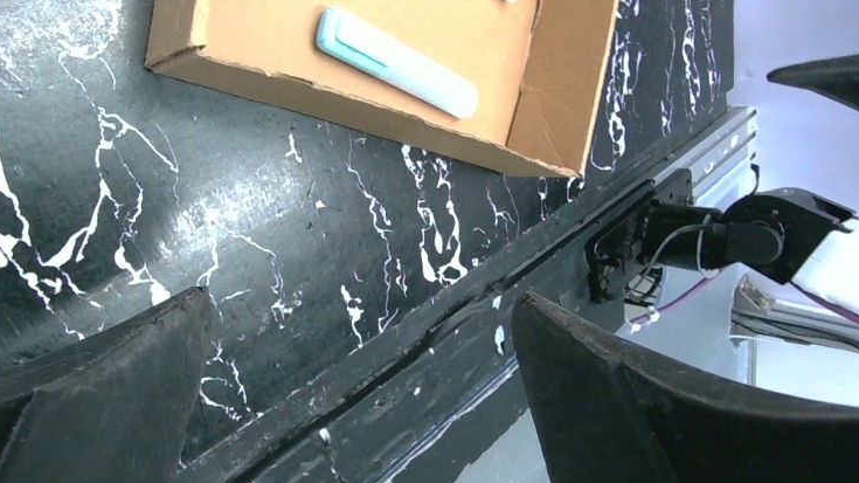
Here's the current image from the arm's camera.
How far in front of the end effector tip, along its axis, is the box @ 241,2? Answer: 16 centimetres
left or right of the jaws: the box @ 241,2 Answer: left
